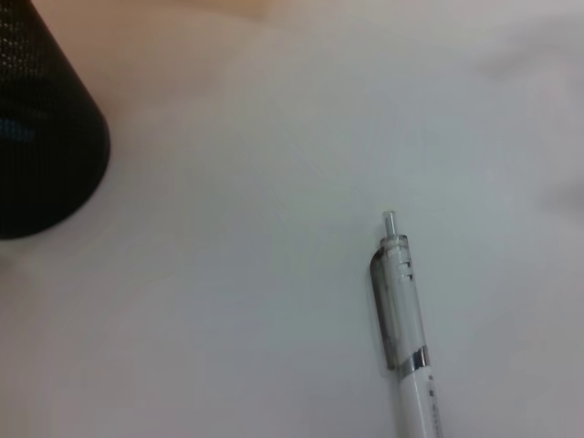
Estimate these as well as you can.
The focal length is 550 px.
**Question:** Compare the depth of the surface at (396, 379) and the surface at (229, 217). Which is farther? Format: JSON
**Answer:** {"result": "surface at (229, 217)"}

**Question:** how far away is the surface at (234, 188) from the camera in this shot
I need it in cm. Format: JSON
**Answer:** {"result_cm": 23.8}

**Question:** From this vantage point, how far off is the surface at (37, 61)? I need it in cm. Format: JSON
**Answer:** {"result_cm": 18.5}

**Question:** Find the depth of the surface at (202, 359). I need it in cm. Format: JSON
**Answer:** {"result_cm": 21.0}

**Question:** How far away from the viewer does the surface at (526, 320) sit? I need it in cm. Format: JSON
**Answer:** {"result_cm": 20.8}

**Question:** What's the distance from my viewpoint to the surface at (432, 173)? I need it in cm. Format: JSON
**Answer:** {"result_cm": 23.5}

